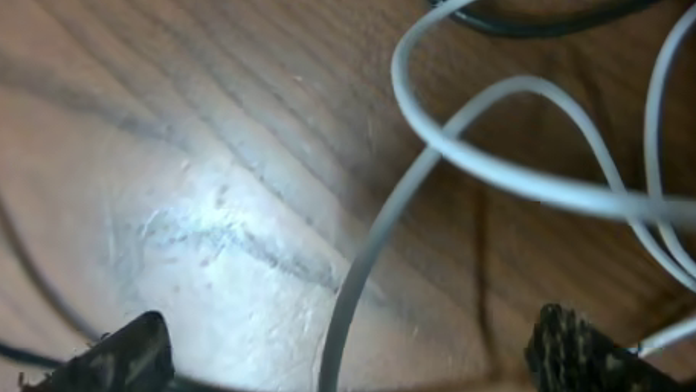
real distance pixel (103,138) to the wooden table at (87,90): 15 mm
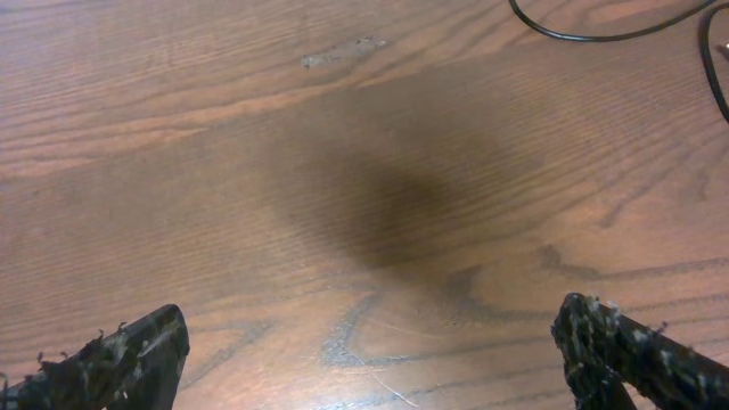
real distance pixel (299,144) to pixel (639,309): 287 mm
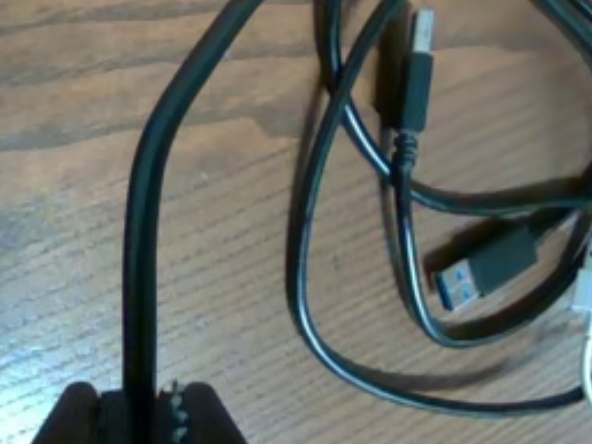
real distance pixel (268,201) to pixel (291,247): 15 mm
